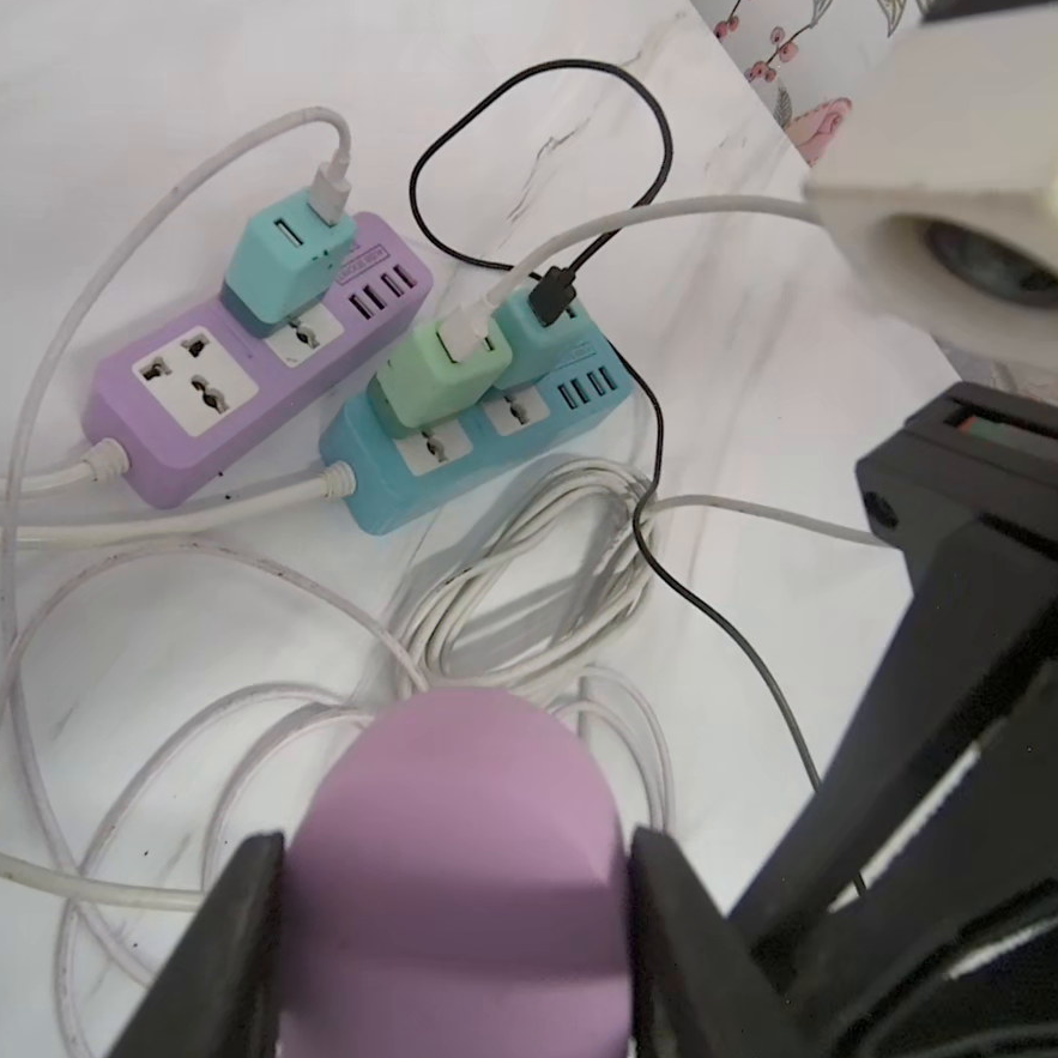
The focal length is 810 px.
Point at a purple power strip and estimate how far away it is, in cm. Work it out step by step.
Pixel: (189, 393)
Endpoints: (216, 298), (300, 409)
Apparent size = sqrt((300 - 216)^2 + (409 - 298)^2) = 139 px
Actual size: about 5.2 cm
Distance from the camera = focal length * actual size / apparent size = 810 * 5.2 / 139 = 30.3 cm
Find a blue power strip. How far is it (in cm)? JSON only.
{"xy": [421, 467], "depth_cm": 32.3}
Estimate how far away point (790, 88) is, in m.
0.758
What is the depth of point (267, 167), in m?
0.404
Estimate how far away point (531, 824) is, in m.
0.085
